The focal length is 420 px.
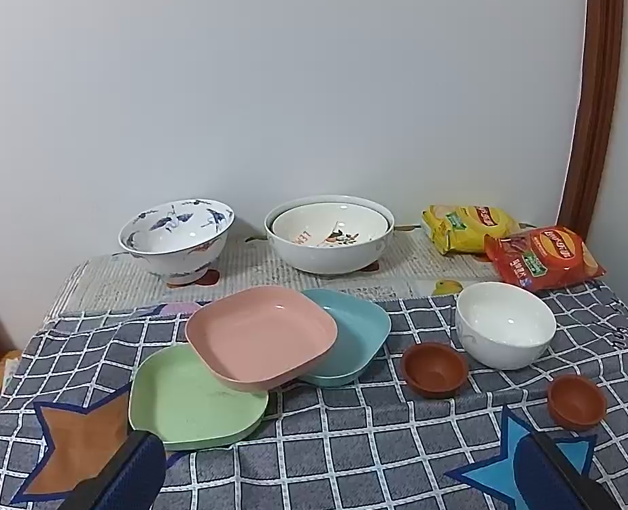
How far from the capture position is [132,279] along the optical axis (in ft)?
2.064

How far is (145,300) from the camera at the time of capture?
1.897 ft

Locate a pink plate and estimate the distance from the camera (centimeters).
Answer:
[262,334], 45.2 centimeters

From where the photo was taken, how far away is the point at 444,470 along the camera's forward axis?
32.4cm

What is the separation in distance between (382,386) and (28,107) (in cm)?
71.6

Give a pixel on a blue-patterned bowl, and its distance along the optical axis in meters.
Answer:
(177,236), 0.679 meters

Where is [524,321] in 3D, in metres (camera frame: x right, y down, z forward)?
(0.257, 0.076, 0.462)

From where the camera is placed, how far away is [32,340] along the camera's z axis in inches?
19.15

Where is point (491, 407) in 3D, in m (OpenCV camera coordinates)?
(0.183, 0.153, 0.382)

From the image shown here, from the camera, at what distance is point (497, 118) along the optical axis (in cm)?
70.2

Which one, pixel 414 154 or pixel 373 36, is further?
pixel 414 154

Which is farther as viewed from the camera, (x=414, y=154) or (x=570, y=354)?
(x=414, y=154)

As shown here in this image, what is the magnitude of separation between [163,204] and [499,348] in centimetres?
56.5

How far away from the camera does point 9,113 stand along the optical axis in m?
0.564

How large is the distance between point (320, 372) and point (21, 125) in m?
0.654

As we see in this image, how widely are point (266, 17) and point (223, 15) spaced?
0.065 metres

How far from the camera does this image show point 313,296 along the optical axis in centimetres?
53.2

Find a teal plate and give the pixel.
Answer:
[353,334]

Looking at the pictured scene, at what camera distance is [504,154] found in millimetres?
735

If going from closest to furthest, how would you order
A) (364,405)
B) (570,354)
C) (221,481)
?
1. (221,481)
2. (364,405)
3. (570,354)

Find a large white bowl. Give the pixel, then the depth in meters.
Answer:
(328, 232), 0.708 meters

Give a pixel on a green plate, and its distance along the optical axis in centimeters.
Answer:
(196, 399), 40.7 centimeters
